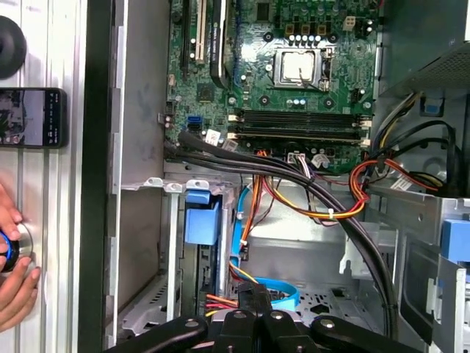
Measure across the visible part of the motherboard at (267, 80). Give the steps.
Actual size ≈ 24.3 cm
Edges: (168, 75), (373, 87)
Apparent size = √((373 - 168)² + (87 - 75)²) = 205 px
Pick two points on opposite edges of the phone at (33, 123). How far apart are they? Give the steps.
Actual size ≈ 7.8 cm
Edges: (33, 87), (33, 147)
Apparent size = 147 - 87 = 60 px
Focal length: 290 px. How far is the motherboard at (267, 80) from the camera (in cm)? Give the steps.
Depth = focal length × actual size / apparent size = 290 × 24.3 / 205 = 34.4 cm
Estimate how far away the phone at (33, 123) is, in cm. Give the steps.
Depth = focal length × actual size / apparent size = 290 × 7.8 / 60 = 37.7 cm
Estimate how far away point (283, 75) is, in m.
0.338
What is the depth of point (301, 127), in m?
0.337
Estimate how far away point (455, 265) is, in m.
0.167
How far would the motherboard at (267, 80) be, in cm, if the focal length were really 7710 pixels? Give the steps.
Depth = focal length × actual size / apparent size = 7710 × 24.3 / 205 = 913.9 cm
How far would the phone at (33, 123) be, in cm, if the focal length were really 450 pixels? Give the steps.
Depth = focal length × actual size / apparent size = 450 × 7.8 / 60 = 58.5 cm
